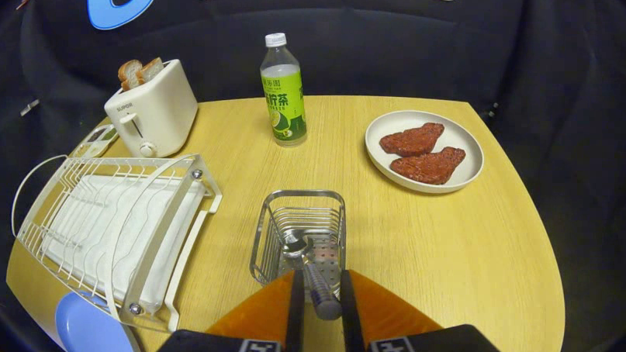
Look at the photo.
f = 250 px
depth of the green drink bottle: 35.5 cm
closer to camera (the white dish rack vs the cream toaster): the white dish rack
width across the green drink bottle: 5.8 cm
